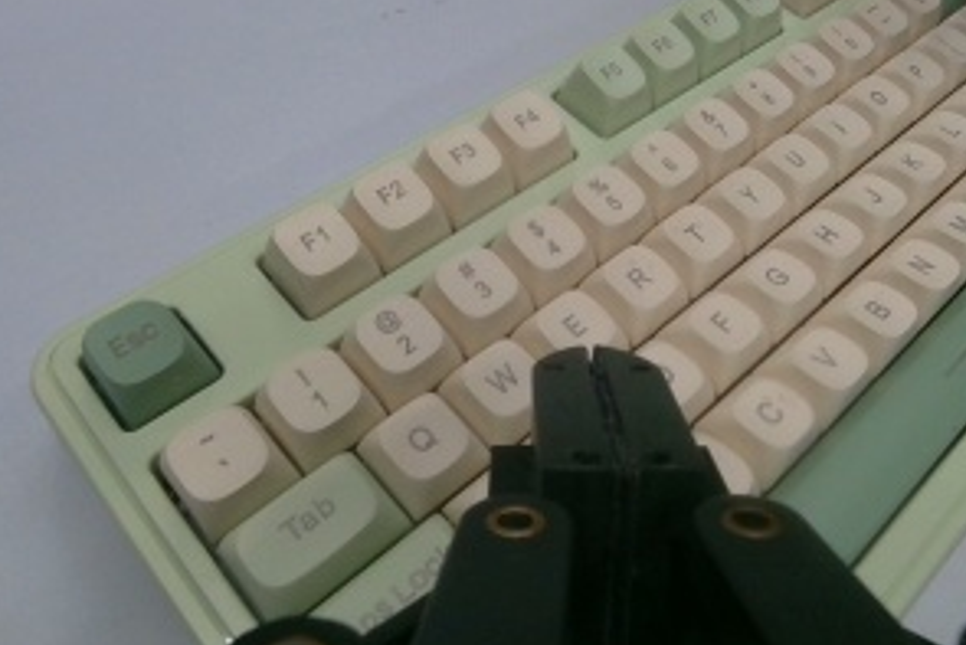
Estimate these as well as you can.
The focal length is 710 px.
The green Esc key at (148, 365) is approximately 0.018 metres in width.
